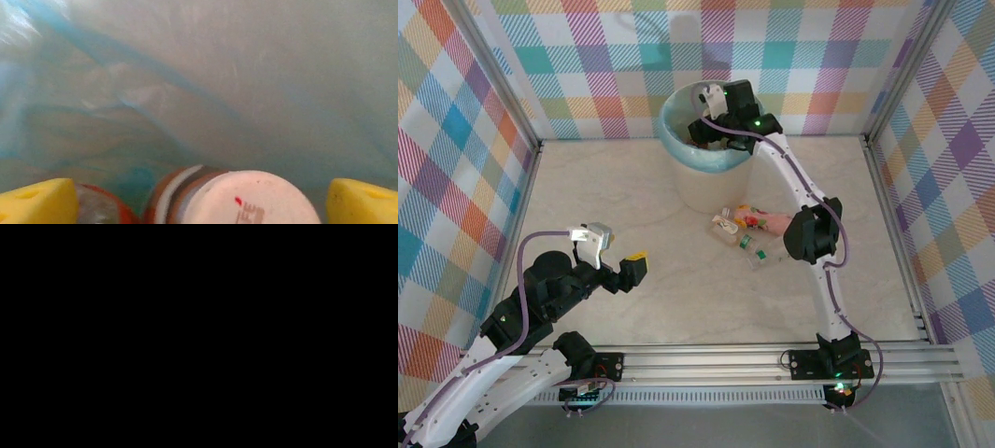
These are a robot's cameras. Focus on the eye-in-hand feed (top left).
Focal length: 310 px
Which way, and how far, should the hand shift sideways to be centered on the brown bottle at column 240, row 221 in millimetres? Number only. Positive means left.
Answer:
-8
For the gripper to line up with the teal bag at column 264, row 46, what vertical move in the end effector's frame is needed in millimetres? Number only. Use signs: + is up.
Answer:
26
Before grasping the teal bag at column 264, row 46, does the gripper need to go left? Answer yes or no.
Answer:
no
